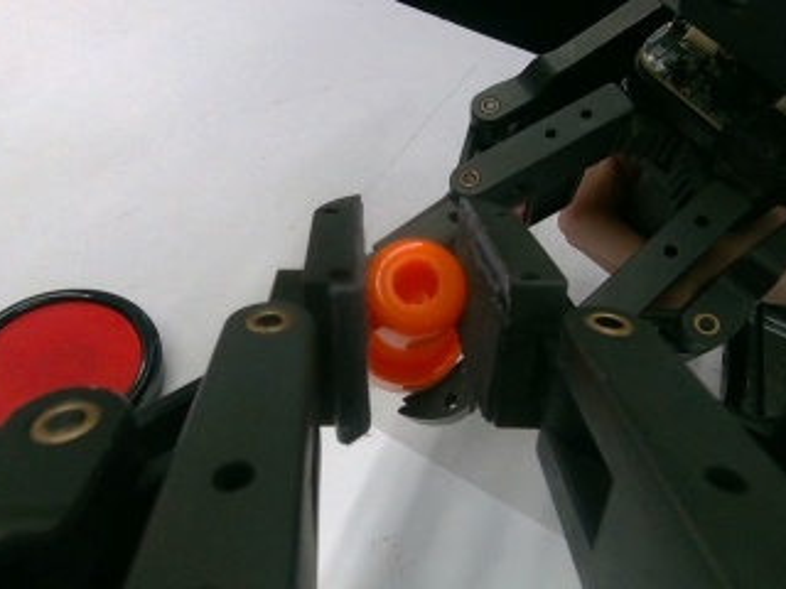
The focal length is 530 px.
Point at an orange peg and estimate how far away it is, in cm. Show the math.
Position in the image: (413, 273)
Opposite edges: (416, 239), (416, 388)
Size in the image = 388 − 239 = 149 px
Physical size ≈ 3.1 cm
Depth = focal length × physical size / size in the image = 530 × 3.1 / 149 = 11.0 cm
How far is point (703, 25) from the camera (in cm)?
11.7
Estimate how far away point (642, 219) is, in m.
0.17
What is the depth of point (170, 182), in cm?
27.3
